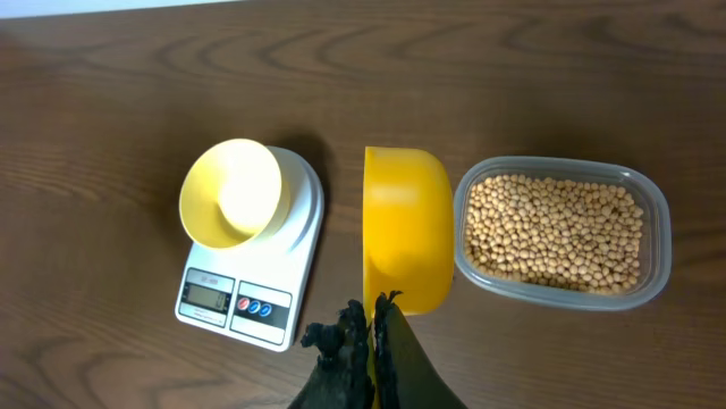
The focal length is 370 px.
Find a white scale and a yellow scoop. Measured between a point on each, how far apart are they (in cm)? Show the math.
White scale: pixel (243, 284), depth ≈ 40.9 cm
Yellow scoop: pixel (406, 188), depth ≈ 11.3 cm
Gap across the image ≈ 17.2 cm
Depth gap = 40.9 - 11.3 = 29.6 cm
Straight-line distance = √(gap across the image² + depth gap²) = √(17.2² + 29.6²) = 34.2 cm
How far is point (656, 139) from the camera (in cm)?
36.3
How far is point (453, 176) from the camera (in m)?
0.41
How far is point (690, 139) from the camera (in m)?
0.35
